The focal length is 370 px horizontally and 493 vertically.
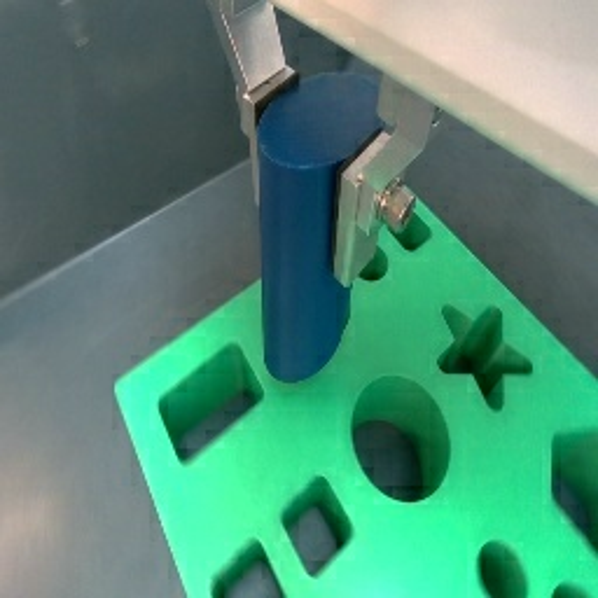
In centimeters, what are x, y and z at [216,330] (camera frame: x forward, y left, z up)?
(22.3, 4.7, -1.5)

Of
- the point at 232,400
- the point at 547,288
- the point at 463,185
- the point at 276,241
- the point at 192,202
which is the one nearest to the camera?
the point at 276,241

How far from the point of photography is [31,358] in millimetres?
268

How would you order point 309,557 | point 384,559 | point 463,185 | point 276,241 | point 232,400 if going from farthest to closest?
point 463,185 > point 232,400 > point 309,557 > point 384,559 > point 276,241

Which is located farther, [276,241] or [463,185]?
[463,185]

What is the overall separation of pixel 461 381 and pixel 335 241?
0.412ft

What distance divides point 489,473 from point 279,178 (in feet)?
0.524

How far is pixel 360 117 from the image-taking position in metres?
0.122

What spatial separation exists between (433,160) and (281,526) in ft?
0.878

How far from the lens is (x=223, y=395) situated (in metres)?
0.245

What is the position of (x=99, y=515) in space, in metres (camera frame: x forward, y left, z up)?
(0.220, 0.118, -0.099)

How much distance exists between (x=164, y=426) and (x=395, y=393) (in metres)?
0.137

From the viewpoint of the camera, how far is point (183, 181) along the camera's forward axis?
1.118 ft

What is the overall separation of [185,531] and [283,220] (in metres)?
0.124

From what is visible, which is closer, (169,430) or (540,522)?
(540,522)

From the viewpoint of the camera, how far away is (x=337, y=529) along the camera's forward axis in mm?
202

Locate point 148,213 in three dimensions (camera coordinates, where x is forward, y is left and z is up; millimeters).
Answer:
(333, 132, 59)

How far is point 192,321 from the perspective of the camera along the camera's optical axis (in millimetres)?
284

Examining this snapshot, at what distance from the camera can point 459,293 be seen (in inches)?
9.33

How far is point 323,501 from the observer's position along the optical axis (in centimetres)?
20.5

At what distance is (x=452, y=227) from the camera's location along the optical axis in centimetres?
31.7

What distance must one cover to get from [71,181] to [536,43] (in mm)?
314

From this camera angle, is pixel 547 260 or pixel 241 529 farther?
pixel 547 260
